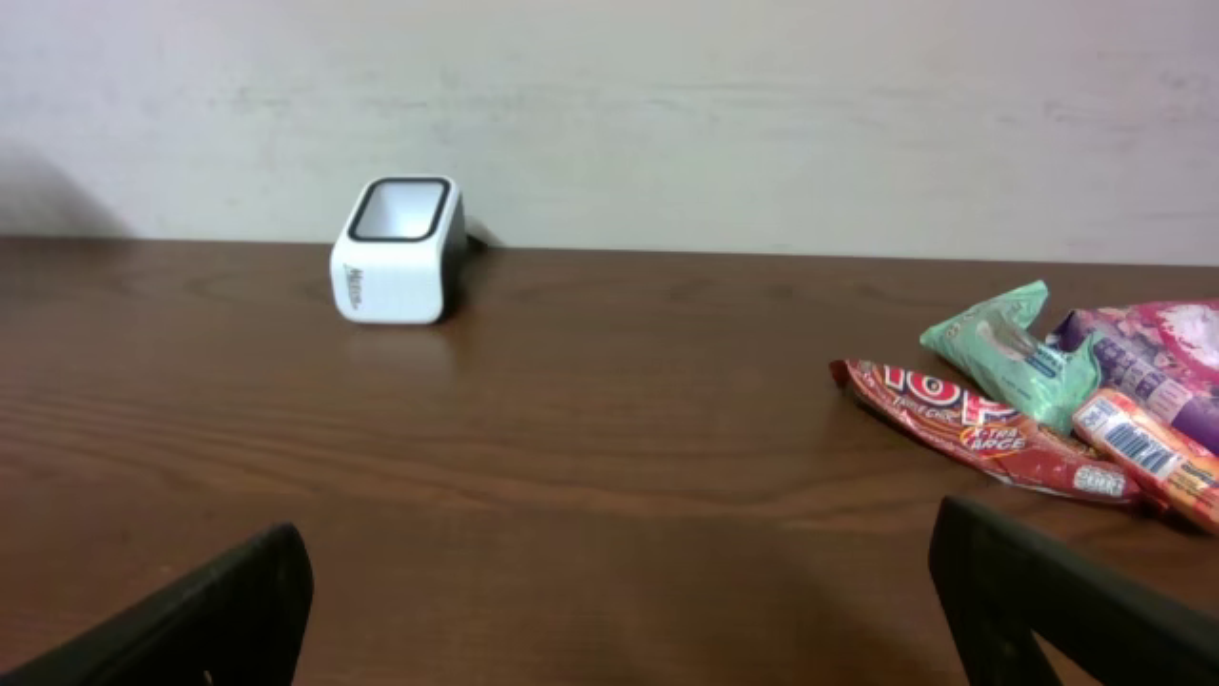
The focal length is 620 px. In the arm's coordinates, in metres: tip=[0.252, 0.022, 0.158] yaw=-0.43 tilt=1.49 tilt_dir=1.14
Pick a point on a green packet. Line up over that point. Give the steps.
Green packet: pixel (1042, 380)
Where the gripper would land: below the picture
Offset right in the picture ≈ 0.257 m
Offset up in the picture ≈ 0.243 m
Picture right, in the arm's axes = (cos(yaw), sin(yaw)) = (cos(-0.43), sin(-0.43)) = (0.909, -0.417)
Picture up, in the arm's axes = (-sin(yaw), cos(yaw)) = (0.417, 0.909)
Move = offset right * picture right + offset up * picture up = 0.257 * (0.909, -0.417) + 0.243 * (0.417, 0.909) = (0.335, 0.114) m
Goal = tip + move = (0.252, 0.022) + (0.335, 0.114) = (0.587, 0.136) m
Length of the move = sqrt(0.335^2 + 0.114^2) = 0.354 m
Already lined up (within 0.02 m)? 0.354 >= 0.02, so no
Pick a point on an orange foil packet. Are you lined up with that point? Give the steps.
Orange foil packet: pixel (966, 425)
Where the gripper would land: below the picture
Offset right in the picture ≈ 0.206 m
Offset up in the picture ≈ 0.222 m
Picture right, in the arm's axes = (cos(yaw), sin(yaw)) = (cos(-0.43), sin(-0.43)) = (0.909, -0.417)
Picture up, in the arm's axes = (-sin(yaw), cos(yaw)) = (0.417, 0.909)
Move = offset right * picture right + offset up * picture up = 0.206 * (0.909, -0.417) + 0.222 * (0.417, 0.909) = (0.280, 0.116) m
Goal = tip + move = (0.252, 0.022) + (0.280, 0.116) = (0.532, 0.138) m
Length of the move = sqrt(0.280^2 + 0.116^2) = 0.303 m
Lined up (within 0.02 m)? 0.303 >= 0.02, so no
